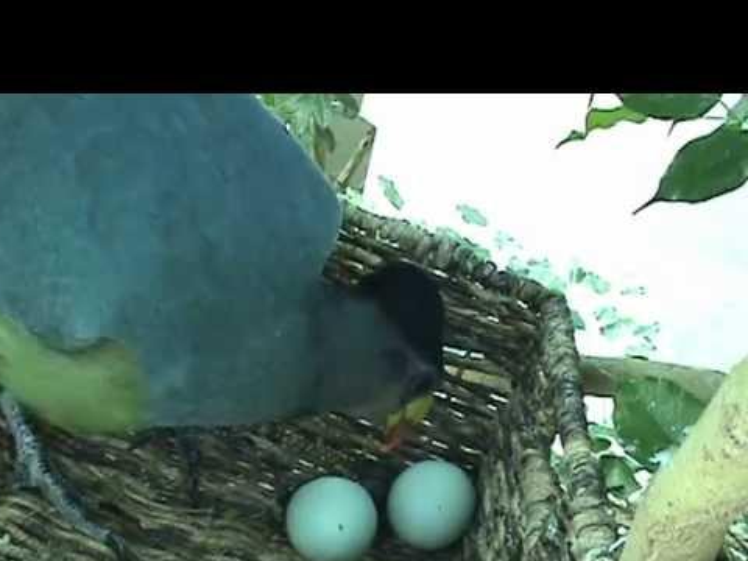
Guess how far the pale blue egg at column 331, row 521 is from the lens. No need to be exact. Roughly 102 cm from the viewpoint.
